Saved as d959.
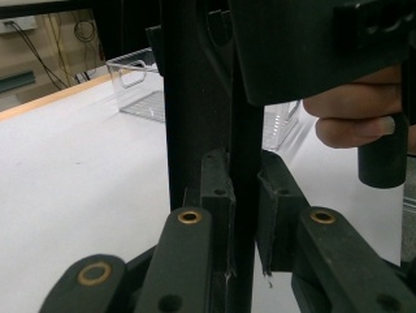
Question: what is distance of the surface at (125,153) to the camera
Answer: 12.8 inches

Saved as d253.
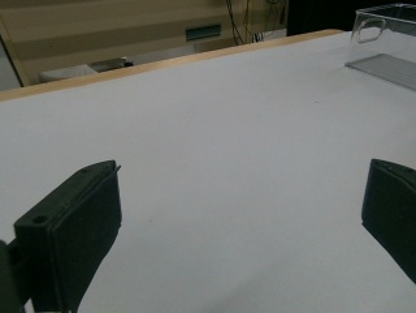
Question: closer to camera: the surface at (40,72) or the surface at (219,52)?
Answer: the surface at (219,52)

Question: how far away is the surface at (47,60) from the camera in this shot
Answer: 49.2 inches

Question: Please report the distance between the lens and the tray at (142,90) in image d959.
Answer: 14.8 inches

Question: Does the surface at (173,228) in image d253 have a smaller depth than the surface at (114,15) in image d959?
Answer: yes

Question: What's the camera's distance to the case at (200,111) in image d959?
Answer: 4.6 inches

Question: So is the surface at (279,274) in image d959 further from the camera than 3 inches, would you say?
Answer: yes

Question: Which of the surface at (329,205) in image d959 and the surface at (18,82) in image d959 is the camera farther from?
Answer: the surface at (18,82) in image d959

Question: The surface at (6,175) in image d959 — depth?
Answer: 11.7 inches

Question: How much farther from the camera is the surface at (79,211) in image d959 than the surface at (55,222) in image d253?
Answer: 7.3 inches

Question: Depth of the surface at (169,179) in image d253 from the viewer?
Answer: 8.7 inches

